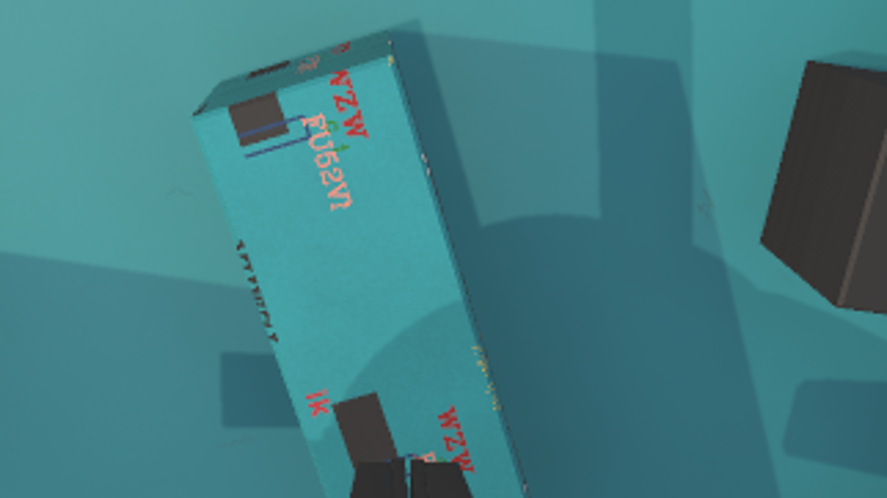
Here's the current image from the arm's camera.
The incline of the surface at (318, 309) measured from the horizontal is 0°.
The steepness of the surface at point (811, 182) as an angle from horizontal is 90°.
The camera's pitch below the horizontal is 71°.
